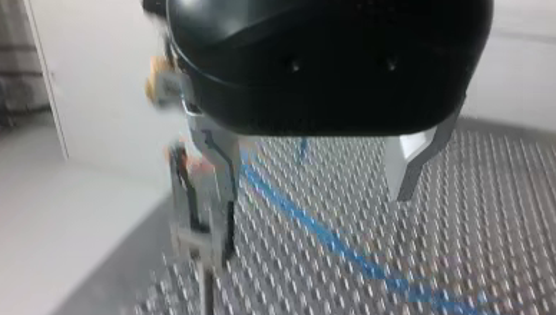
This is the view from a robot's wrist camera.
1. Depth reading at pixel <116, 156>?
163.3 cm
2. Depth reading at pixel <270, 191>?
47.8 cm
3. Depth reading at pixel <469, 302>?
35.8 cm
